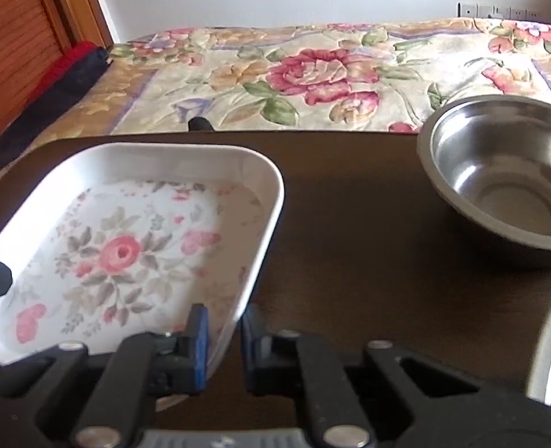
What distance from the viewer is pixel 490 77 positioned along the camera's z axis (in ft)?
2.723

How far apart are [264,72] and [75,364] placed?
98.9cm

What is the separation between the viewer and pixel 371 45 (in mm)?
1022

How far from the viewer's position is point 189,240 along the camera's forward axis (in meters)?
0.179

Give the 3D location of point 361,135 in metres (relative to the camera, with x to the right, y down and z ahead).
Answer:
(0.063, -0.063, 0.297)

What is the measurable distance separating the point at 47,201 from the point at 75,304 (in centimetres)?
6.5

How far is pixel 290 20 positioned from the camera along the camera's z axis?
1.837 meters

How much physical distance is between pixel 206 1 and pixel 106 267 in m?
2.001

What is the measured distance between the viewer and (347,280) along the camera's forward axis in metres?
0.210

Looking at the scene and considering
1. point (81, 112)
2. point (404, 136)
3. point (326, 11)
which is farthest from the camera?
point (326, 11)

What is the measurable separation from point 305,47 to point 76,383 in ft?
3.643

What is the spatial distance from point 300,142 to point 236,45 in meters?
0.951

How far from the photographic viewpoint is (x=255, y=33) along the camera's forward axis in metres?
1.181

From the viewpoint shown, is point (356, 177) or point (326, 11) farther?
point (326, 11)

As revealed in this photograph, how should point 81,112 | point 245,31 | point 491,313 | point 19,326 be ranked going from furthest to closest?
point 245,31, point 81,112, point 491,313, point 19,326

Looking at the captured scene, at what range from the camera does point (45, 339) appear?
0.152 metres

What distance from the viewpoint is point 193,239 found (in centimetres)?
17.9

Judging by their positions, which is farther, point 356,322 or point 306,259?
point 306,259

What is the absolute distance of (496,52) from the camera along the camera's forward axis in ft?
2.986

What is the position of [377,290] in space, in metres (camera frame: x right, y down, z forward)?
(0.051, 0.032, 0.204)

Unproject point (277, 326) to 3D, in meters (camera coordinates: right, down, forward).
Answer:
(0.001, 0.048, 0.197)

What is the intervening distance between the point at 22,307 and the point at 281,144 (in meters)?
0.206
